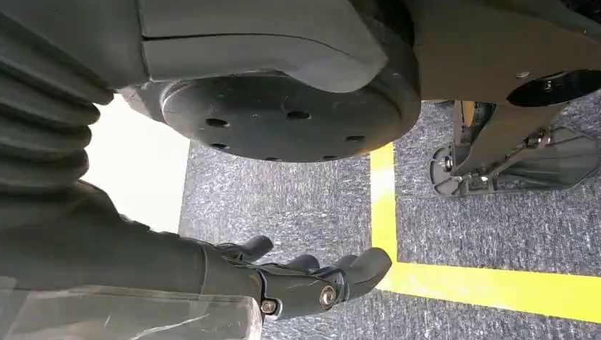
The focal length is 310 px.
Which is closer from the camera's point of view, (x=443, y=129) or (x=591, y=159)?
(x=591, y=159)

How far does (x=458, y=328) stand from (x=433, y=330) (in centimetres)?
2.2

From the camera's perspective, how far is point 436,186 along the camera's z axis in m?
0.30

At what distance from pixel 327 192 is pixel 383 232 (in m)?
0.08

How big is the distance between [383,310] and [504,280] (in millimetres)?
120

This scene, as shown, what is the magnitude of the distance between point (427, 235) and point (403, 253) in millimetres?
32

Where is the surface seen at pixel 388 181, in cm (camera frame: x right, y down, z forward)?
(9.5, 1.3, 33.7)

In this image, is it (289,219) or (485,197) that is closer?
(485,197)

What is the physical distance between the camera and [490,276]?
252 mm

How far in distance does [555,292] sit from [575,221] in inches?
2.10

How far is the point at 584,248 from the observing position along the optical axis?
213 mm

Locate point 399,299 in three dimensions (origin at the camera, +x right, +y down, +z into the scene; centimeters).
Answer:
(9.8, 12.9, 30.6)

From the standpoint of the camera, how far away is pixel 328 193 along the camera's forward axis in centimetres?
38.0

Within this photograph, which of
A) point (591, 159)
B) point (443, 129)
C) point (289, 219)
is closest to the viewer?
point (591, 159)

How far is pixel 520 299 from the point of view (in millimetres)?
235

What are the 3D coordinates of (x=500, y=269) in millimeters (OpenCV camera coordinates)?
(161, 80, 248)

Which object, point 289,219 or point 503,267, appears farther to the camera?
point 289,219

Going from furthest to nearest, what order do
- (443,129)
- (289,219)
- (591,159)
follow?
(289,219)
(443,129)
(591,159)

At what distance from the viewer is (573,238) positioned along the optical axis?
0.716ft

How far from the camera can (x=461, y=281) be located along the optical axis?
267 mm

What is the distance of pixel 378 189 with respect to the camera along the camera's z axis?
34.4 centimetres

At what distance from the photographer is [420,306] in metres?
0.29
